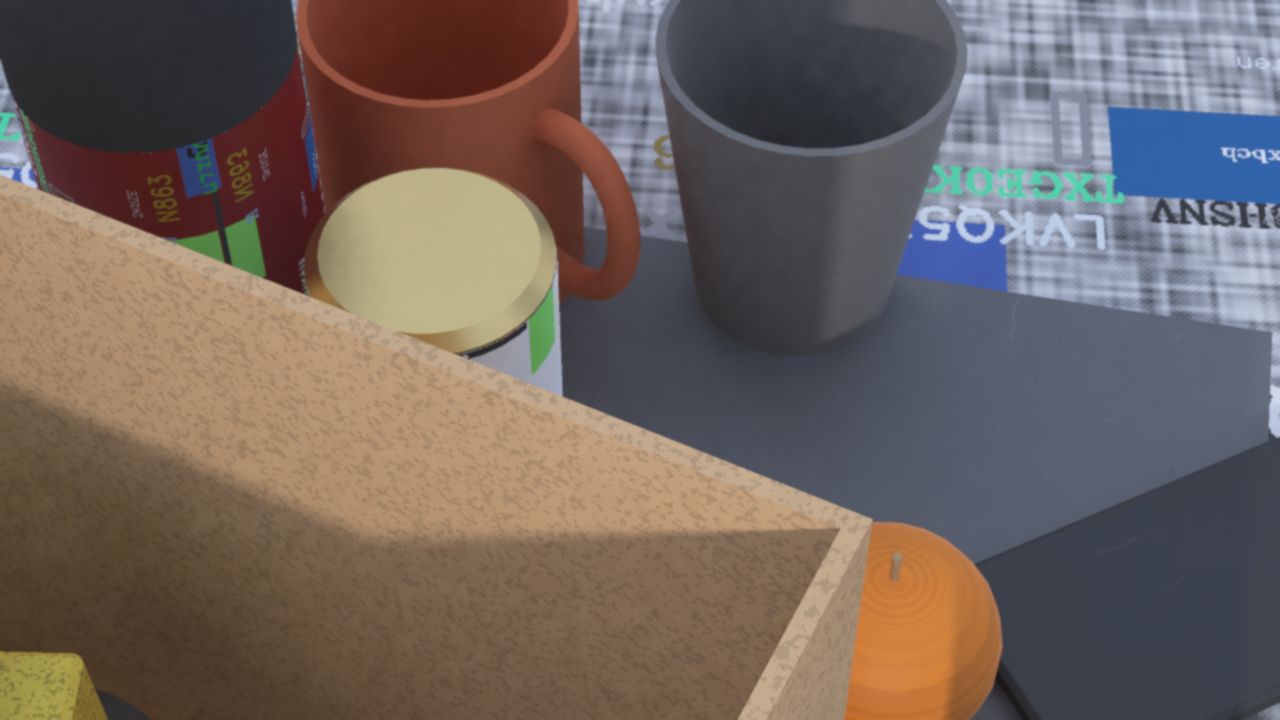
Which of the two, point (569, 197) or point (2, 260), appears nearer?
point (2, 260)

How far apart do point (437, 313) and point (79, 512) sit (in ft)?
0.332

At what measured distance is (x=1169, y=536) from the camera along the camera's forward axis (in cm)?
66.9

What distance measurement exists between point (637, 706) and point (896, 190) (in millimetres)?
220

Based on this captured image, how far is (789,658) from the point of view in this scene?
15.52 inches

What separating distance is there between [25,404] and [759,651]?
189 millimetres

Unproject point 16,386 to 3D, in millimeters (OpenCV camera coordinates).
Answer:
(-145, 6, 524)

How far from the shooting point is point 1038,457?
27.45 inches

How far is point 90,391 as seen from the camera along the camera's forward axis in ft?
1.669

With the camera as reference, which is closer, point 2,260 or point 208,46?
point 2,260

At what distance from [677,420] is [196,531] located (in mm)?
208

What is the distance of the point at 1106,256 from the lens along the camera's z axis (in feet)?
2.463

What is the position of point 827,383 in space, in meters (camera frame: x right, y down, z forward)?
(0.059, 0.007, 0.716)

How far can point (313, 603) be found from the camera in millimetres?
533

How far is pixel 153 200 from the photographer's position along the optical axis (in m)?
0.584

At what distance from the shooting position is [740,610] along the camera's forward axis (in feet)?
1.470

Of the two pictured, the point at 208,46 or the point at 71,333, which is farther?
the point at 208,46
